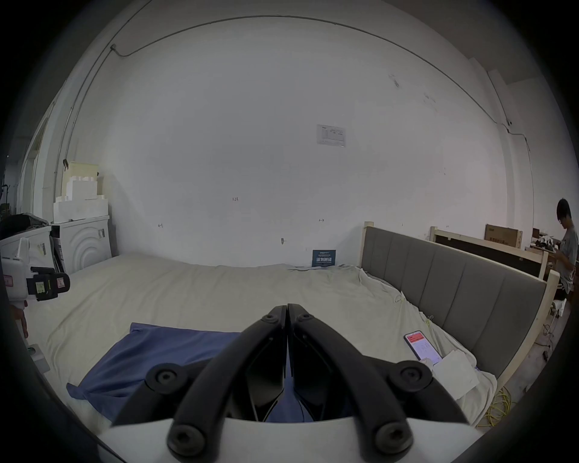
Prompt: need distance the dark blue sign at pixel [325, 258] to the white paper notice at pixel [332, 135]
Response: 912 mm

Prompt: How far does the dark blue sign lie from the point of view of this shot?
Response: 1235 mm

